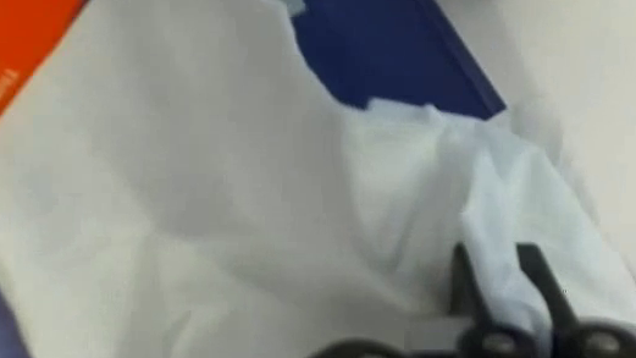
* **the book @ column 374, row 27 depth estimate:** 7.7 inches
* **larger camera distance point column 11, row 296 or point column 507, row 66:** point column 507, row 66
* **point column 9, row 353 range from camera:** 7.2 inches
* **distance camera to the white napkin @ column 180, row 215:** 6.9 inches
* **point column 551, row 301 depth:** 5.6 inches
* **camera range to point column 531, row 329:** 5.3 inches
